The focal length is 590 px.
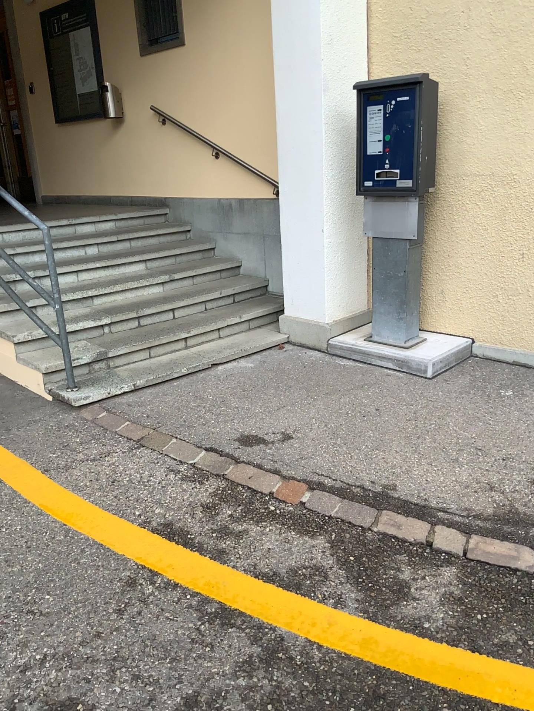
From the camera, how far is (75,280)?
4617 millimetres

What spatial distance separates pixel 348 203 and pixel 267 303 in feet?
3.52

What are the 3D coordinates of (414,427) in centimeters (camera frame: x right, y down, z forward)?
(79, 43, 314)

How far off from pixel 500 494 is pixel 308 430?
103cm

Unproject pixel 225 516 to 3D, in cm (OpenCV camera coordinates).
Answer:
(-17, 72, 252)

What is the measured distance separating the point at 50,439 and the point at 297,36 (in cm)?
292

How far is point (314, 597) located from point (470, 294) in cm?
258

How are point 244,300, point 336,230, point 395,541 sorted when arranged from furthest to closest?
point 244,300, point 336,230, point 395,541

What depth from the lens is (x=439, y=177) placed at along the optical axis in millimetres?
3881

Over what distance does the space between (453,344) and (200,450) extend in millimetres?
1966

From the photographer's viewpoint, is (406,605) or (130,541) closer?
(406,605)

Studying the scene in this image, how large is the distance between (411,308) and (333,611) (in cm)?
238

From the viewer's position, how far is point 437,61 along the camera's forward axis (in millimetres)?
3711

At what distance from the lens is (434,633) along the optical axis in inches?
74.3

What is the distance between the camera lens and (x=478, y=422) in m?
3.16

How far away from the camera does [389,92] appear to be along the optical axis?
11.6 feet

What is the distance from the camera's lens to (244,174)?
4984 millimetres

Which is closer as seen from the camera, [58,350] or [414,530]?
[414,530]

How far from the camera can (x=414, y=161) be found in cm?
352

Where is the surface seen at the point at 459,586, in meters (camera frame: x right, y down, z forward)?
(0.68, 0.84, 2.07)

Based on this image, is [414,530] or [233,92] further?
[233,92]

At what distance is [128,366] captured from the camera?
3914 millimetres

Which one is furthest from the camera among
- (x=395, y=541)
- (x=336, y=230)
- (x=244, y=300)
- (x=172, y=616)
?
(x=244, y=300)
